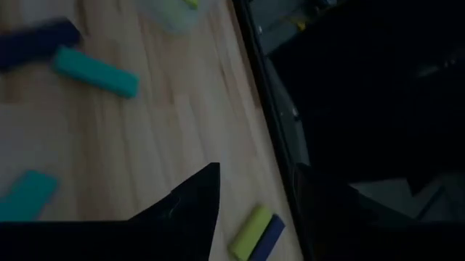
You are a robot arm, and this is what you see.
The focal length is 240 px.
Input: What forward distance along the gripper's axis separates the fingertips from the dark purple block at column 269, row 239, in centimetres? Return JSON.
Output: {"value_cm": 14.8}
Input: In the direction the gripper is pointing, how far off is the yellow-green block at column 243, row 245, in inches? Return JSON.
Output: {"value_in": 4.9}
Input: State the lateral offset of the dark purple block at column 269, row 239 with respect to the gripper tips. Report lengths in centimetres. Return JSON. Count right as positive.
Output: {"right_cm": 3.6}
